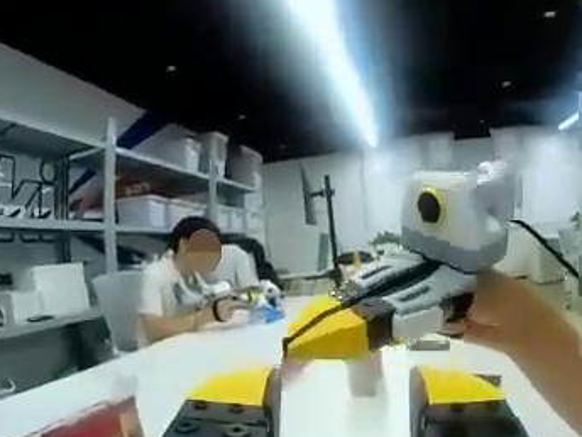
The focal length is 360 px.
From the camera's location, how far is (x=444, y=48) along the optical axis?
8.926 feet

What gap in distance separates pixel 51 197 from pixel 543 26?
423.0cm

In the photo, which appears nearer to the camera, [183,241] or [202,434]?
[202,434]

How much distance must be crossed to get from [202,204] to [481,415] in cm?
394.6

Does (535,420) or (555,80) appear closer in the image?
(535,420)

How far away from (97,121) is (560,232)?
529.2 cm

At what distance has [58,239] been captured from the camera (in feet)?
7.873

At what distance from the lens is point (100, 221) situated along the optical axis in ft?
8.253

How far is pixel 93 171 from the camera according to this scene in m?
2.709

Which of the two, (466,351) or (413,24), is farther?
(413,24)

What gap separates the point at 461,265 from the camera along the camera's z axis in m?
0.221

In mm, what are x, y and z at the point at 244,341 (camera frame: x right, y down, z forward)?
(-171, 419, 1177)

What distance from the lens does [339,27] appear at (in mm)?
2502

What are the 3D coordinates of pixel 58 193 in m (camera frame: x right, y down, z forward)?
(-1.891, -0.170, 2.414)

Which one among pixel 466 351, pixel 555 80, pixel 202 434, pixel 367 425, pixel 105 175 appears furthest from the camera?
pixel 555 80

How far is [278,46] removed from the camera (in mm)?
2751

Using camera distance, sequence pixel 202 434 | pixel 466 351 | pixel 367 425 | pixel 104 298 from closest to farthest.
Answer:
pixel 202 434 < pixel 367 425 < pixel 466 351 < pixel 104 298

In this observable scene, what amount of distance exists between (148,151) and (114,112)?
608mm

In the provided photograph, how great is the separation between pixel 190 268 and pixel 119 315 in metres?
0.457

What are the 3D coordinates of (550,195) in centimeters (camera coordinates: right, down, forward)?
(352.2, -29.4, 393.5)

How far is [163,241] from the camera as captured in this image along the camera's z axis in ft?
10.871

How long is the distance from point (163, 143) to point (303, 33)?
1994 mm

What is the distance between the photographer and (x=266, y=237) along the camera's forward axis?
5.225 meters
